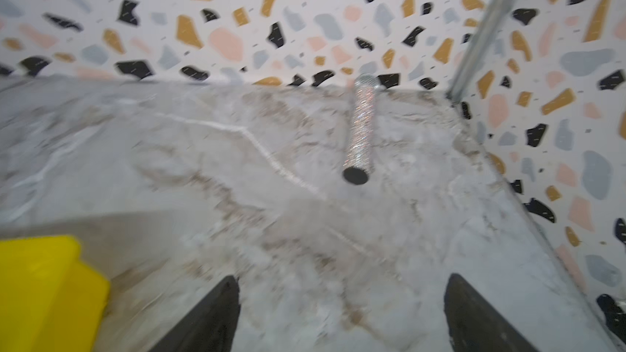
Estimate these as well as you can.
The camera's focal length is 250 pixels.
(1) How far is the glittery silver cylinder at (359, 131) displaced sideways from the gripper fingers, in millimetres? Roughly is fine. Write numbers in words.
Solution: Right: thirty millimetres.
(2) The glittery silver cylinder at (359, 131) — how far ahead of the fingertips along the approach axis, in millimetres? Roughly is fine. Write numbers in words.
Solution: Two hundred eighty-seven millimetres.
